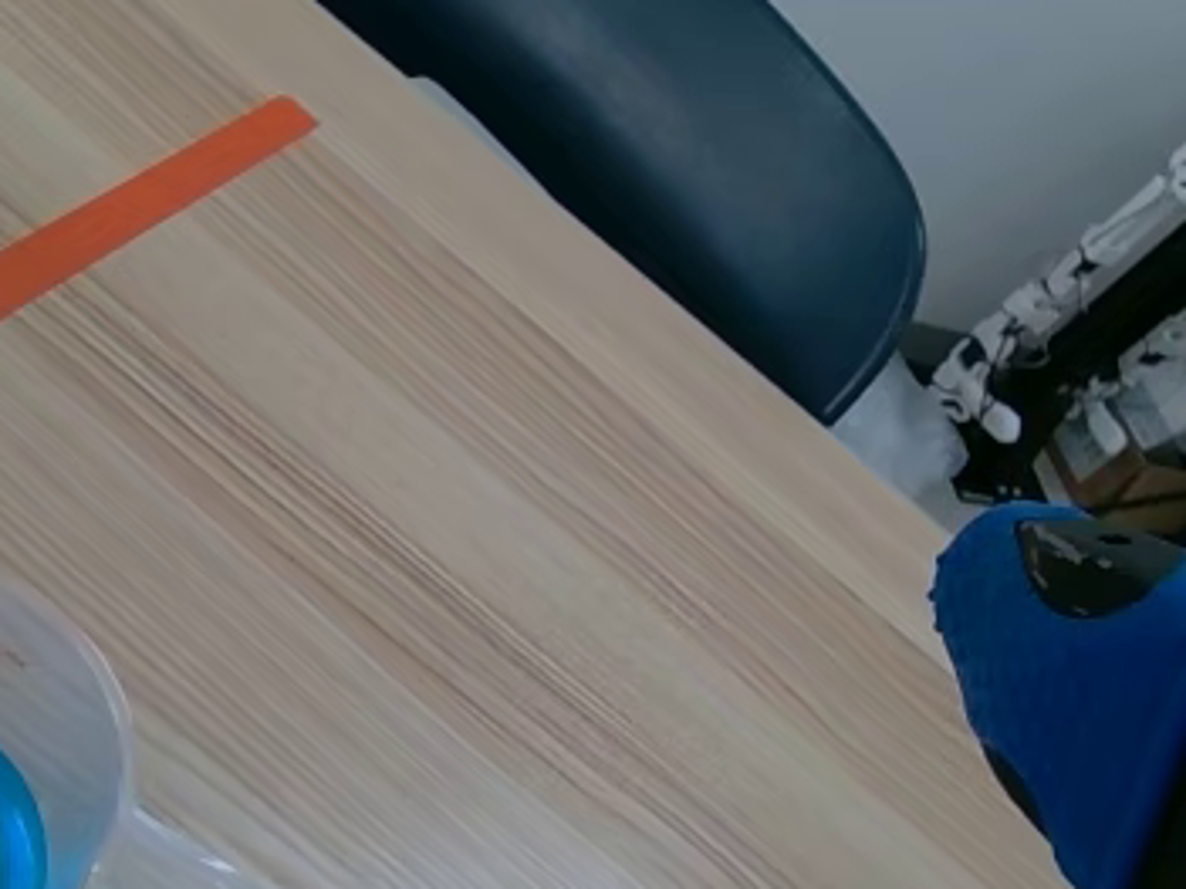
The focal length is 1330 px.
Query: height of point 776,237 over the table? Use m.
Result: It's 0.026 m up.
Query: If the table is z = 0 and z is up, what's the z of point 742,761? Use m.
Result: Its height is 0.000 m.
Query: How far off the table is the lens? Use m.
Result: It's 0.335 m up.
